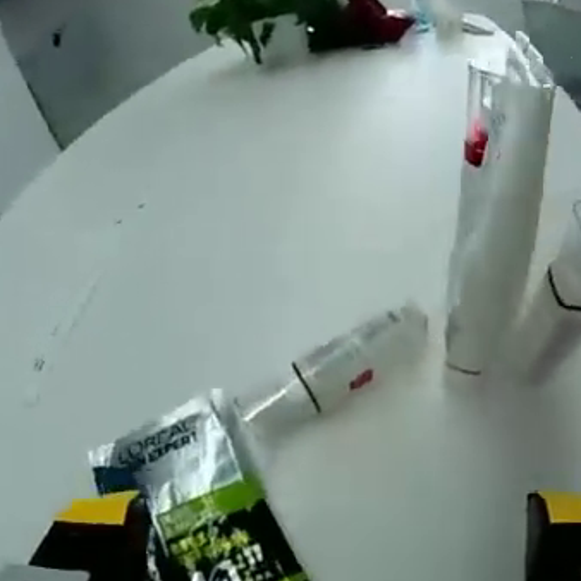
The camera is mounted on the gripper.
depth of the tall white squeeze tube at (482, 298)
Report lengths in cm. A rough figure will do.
14 cm.
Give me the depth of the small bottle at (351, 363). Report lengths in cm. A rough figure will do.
20 cm.
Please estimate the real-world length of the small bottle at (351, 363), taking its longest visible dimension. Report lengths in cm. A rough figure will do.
13 cm.
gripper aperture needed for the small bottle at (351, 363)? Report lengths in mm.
35 mm.
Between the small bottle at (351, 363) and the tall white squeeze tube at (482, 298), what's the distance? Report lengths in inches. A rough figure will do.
3 in.
